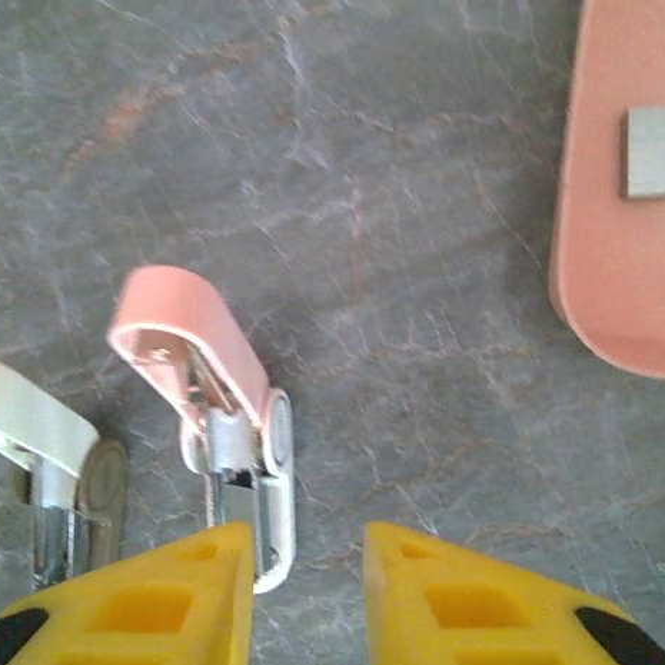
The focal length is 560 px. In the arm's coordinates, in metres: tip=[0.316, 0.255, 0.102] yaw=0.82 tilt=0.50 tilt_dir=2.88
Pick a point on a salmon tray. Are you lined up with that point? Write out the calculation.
Salmon tray: pixel (659, 271)
Spot straight below the gripper: (375, 445)
Offset right in the picture ≈ 0.080 m
Offset up in the picture ≈ 0.052 m
Picture right, in the arm's axes = (cos(yaw), sin(yaw)) = (cos(0.82), sin(0.82)) = (0.682, 0.731)
Picture up, in the arm's axes = (-sin(yaw), cos(yaw)) = (-0.731, 0.682)
Move = offset right × picture right + offset up × picture up = 0.080 × (0.682, 0.731) + 0.052 × (-0.731, 0.682) = (0.017, 0.094) m
New position = tip + move = (0.316, 0.255) + (0.017, 0.094) = (0.333, 0.349) m
Length of the move = √(0.017² + 0.094²) = 0.096 m
Lined up (within 0.02 m)? 0.096 ≥ 0.02, so no
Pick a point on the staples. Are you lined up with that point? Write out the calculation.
Staples: pixel (651, 150)
Spot straight below the gripper: (375, 445)
Offset right in the picture ≈ 0.076 m
Offset up in the picture ≈ 0.084 m
Picture right, in the arm's axes = (cos(yaw), sin(yaw)) = (cos(0.82), sin(0.82)) = (0.682, 0.731)
Picture up, in the arm's axes = (-sin(yaw), cos(yaw)) = (-0.731, 0.682)
Move = offset right × picture right + offset up × picture up = 0.076 × (0.682, 0.731) + 0.084 × (-0.731, 0.682) = (-0.010, 0.113) m
New position = tip + move = (0.316, 0.255) + (-0.010, 0.113) = (0.306, 0.368) m
Length of the move = √((-0.010)² + 0.113²) = 0.113 m
Lined up (within 0.02 m)? 0.113 ≥ 0.02, so no
